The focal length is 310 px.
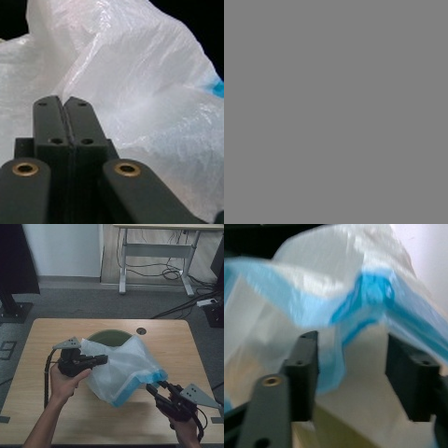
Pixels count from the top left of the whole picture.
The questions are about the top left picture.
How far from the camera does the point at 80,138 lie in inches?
3.56

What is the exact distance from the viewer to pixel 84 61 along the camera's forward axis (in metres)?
0.141

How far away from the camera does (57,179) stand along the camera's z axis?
0.279 feet

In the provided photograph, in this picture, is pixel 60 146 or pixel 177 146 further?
pixel 177 146

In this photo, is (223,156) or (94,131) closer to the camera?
(94,131)

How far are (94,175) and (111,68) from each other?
75 millimetres

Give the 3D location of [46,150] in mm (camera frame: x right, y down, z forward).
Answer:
(-18, 11, 84)

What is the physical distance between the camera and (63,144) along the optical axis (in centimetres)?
8.6

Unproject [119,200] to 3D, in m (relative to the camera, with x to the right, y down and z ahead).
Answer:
(0.002, 0.019, 0.068)

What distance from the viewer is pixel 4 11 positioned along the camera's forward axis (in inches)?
55.59

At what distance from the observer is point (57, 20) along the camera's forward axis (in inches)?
6.47

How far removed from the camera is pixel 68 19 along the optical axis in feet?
0.534

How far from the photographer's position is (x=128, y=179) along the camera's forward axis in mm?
75

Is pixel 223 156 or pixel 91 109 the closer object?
pixel 91 109

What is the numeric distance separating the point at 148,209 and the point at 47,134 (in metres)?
0.039

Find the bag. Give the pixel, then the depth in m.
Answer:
[138,68], 0.167 m

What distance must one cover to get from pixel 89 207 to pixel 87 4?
11.2cm

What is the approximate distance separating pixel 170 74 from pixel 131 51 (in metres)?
0.027
